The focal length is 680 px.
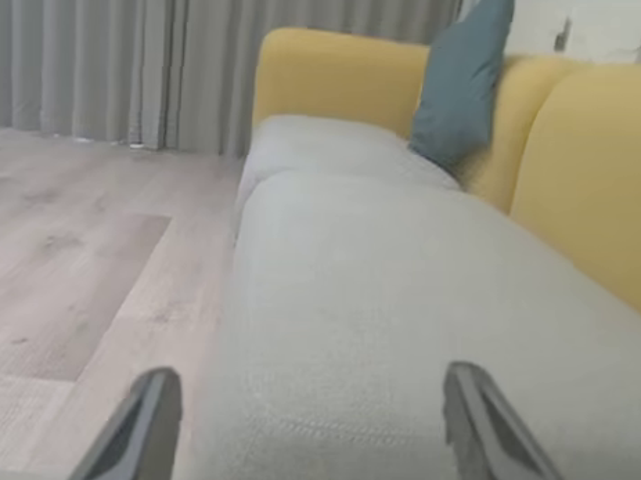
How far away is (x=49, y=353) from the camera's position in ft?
4.196

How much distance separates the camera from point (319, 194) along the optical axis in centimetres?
127.0

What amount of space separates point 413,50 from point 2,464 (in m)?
2.320

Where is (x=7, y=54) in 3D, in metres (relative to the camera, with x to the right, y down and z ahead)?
(-1.568, -0.925, 3.483)

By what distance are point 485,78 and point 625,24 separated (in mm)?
417

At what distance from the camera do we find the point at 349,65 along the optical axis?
274.1 centimetres

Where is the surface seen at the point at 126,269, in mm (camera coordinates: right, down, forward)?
(-512, 78, 1787)

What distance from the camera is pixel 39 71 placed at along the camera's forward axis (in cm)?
351.1

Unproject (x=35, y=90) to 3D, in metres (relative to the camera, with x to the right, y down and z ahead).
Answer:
(-1.454, -0.757, 3.533)

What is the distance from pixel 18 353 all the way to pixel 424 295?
2.814ft

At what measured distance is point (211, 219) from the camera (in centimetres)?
242.3

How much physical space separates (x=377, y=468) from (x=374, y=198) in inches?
31.61

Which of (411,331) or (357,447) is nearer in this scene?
(357,447)

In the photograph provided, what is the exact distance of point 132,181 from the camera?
281.3 cm

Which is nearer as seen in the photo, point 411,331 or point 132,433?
point 132,433

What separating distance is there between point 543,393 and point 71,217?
1.863 meters

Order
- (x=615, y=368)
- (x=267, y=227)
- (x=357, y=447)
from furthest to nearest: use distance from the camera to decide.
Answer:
(x=267, y=227)
(x=615, y=368)
(x=357, y=447)

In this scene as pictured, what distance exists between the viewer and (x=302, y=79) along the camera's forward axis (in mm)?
2777

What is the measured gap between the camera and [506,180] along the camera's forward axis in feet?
5.431

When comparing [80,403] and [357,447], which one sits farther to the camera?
[80,403]

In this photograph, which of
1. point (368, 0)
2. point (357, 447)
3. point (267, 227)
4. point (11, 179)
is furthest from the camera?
point (368, 0)

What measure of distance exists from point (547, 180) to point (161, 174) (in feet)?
6.440

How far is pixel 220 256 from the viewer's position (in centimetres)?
202.5
